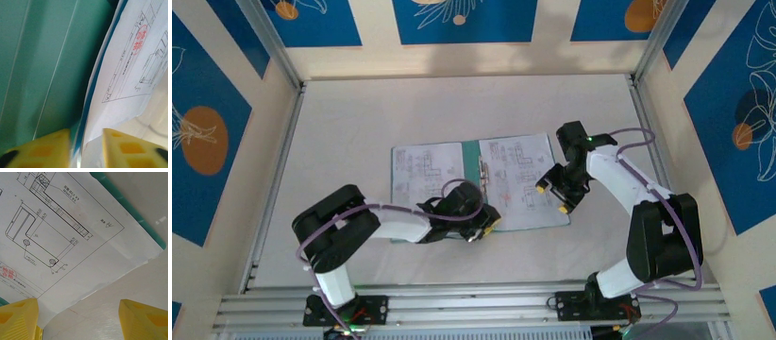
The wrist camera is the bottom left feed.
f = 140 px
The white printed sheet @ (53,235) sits 7.7 cm from the gripper's fingertips.
